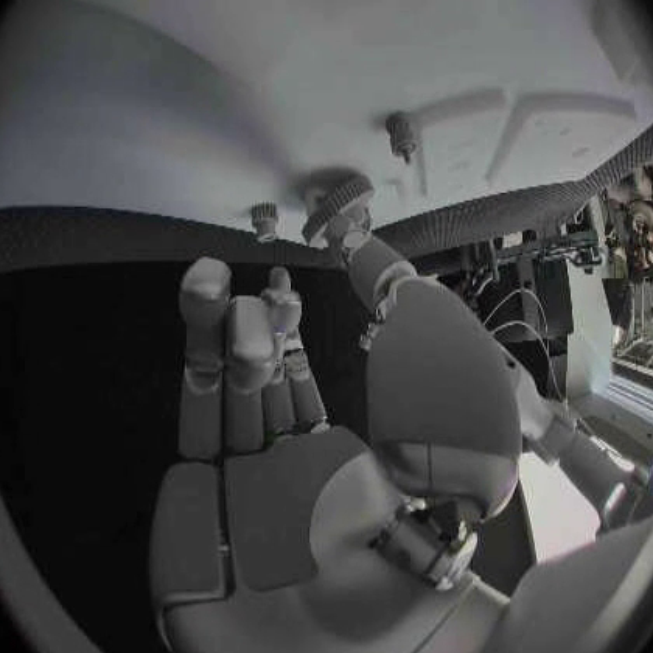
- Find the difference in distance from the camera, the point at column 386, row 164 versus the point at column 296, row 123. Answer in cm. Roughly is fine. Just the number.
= 4
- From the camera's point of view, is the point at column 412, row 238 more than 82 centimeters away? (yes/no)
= no
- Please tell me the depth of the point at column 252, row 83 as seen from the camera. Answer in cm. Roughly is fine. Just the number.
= 5
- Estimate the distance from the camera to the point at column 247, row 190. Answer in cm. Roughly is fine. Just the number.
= 12
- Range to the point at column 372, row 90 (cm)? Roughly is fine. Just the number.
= 7
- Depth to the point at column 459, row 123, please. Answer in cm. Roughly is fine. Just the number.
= 7
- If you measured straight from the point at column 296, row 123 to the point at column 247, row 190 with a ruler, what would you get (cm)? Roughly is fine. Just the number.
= 6
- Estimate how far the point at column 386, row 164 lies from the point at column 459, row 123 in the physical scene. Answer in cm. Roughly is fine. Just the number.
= 6
